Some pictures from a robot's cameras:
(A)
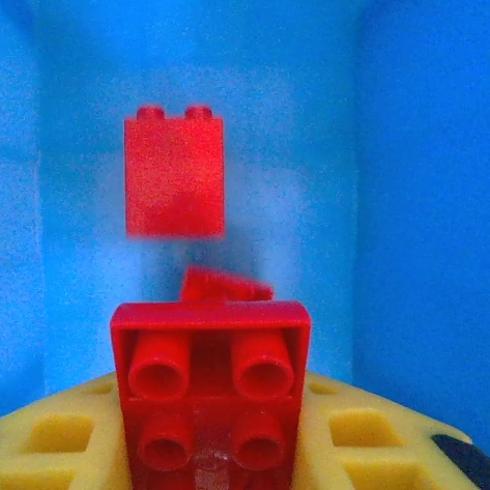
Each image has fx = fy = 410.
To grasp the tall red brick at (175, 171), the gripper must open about 0.032 m.
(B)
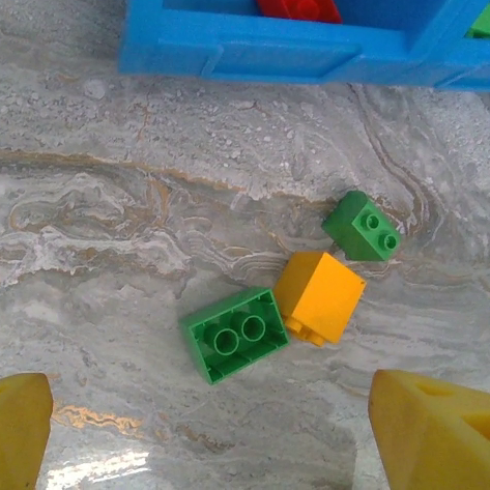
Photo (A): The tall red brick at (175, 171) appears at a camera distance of 0.132 m.
